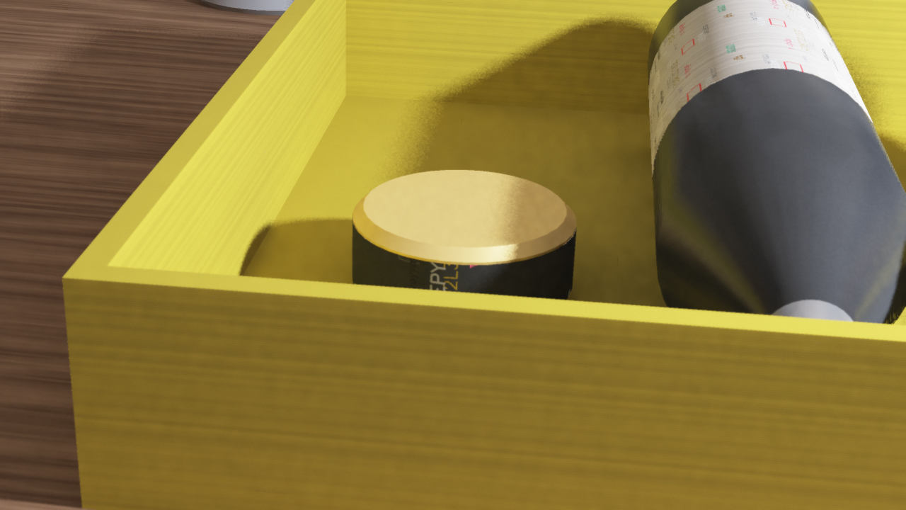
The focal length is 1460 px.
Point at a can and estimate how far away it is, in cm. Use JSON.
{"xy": [465, 236], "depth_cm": 52.7}
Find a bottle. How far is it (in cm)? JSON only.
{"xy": [769, 169], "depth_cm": 47.1}
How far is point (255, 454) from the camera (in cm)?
41.6
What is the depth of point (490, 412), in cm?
40.3
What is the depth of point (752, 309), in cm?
44.8
